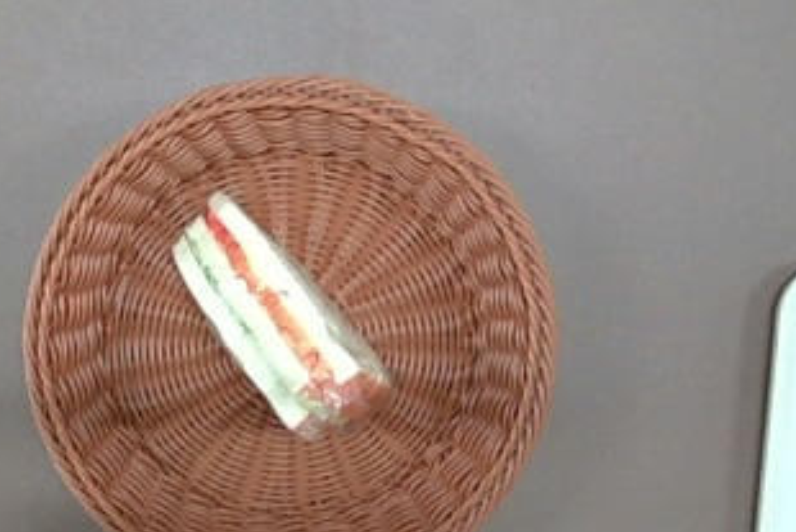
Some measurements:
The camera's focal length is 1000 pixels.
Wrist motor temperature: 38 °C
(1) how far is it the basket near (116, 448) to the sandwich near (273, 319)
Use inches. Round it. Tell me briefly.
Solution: About 6 in, straight-line.
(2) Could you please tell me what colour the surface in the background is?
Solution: The background surface is grey.
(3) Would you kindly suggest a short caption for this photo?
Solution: Wrapped sandwich in a wicker basket
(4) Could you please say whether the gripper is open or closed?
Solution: Can't tell; no gripper is visible.
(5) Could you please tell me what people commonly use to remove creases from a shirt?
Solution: A clothes iron
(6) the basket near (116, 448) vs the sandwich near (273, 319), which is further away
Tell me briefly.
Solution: the basket
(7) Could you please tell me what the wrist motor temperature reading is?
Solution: The wrist motor temperature is 38 °C.
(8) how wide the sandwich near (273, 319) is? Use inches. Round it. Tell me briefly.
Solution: Probably around 2 in.
